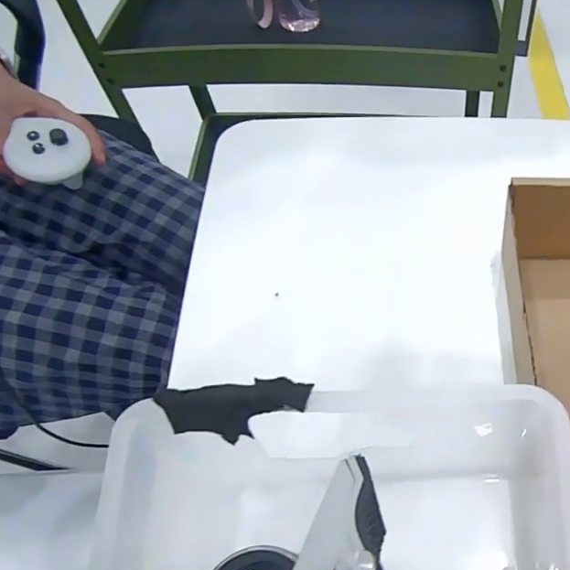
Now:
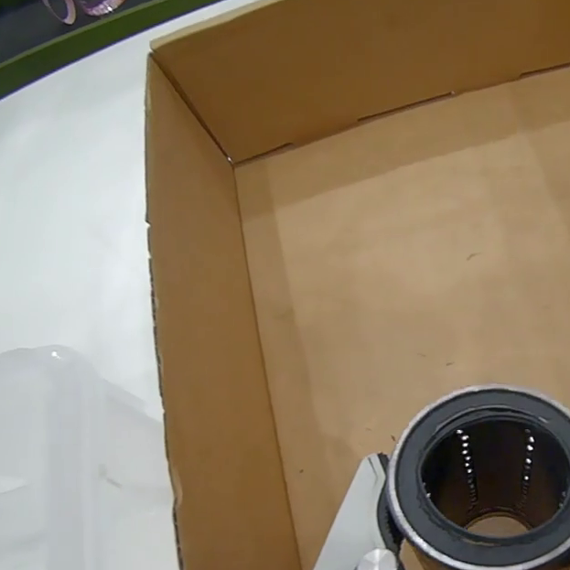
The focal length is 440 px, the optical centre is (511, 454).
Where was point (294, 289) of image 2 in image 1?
[545, 359]
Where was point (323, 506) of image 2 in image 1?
hidden
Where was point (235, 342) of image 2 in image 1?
hidden
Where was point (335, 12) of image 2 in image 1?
out of view
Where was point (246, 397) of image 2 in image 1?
hidden
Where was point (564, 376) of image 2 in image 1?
out of view
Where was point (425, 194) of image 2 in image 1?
out of view
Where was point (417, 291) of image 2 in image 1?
out of view
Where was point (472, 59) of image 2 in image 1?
out of view
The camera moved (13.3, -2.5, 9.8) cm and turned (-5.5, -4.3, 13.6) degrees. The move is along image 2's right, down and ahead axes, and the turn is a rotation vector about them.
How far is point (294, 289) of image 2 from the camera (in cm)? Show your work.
Same point in image 1: (545, 359)
Lens distortion: small
Without the rotation = (545, 359) rotated by (5.5, 4.3, -13.6) degrees = (550, 304)
Shift in x = 550 - 294 = 256 px
Pixels from centre = 550 - 511 = 39 px
Depth = (focal length · move right - pixels from centre · move ahead) / shift = (440 · 13.3 - 39 · 9.8) / 256 = (5852 - 382.2) / 256 = 5469.8 / 256 = 21.4 cm
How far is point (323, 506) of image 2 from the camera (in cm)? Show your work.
Same point in image 1: hidden, so can't triangulate
Depth by eye ≈ 18.4 cm
